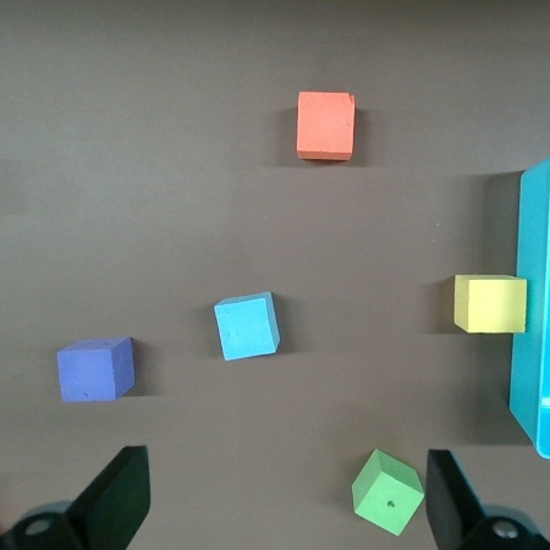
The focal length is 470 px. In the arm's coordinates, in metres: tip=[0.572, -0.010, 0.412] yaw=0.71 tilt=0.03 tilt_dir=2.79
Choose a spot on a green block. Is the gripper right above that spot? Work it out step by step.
Green block: pixel (386, 488)
Where the gripper would land: (316, 307)
Gap right in the image ≈ 0.079 m
Gap up in the image ≈ -0.205 m
Image right, in the arm's axes = (cos(yaw), sin(yaw)) = (cos(0.71), sin(0.71)) = (0.758, 0.652)
Image up, in the arm's axes = (-sin(yaw), cos(yaw)) = (-0.652, 0.758)
Move = gap right × image right + gap up × image up = 0.079 × (0.758, 0.652) + (-0.205) × (-0.652, 0.758) = (0.194, -0.104) m
New position = tip + move = (0.572, -0.010) + (0.194, -0.104) = (0.766, -0.114) m
Distance to move = √(0.194² + (-0.104)²) = 0.220 m
Lined up (within 0.02 m)? 0.220 ≥ 0.02, so no
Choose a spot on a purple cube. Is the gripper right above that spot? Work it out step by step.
Purple cube: pixel (95, 366)
Where the gripper would land: (316, 307)
Gap right in the image ≈ -0.250 m
Gap up in the image ≈ -0.057 m
Image right, in the arm's axes = (cos(yaw), sin(yaw)) = (cos(0.71), sin(0.71)) = (0.758, 0.652)
Image up, in the arm's axes = (-sin(yaw), cos(yaw)) = (-0.652, 0.758)
Move = gap right × image right + gap up × image up = -0.250 × (0.758, 0.652) + (-0.057) × (-0.652, 0.758) = (-0.152, -0.206) m
New position = tip + move = (0.572, -0.010) + (-0.152, -0.206) = (0.420, -0.216) m
Distance to move = √((-0.152)² + (-0.206)²) = 0.256 m
Lined up (within 0.02 m)? 0.256 ≥ 0.02, so no
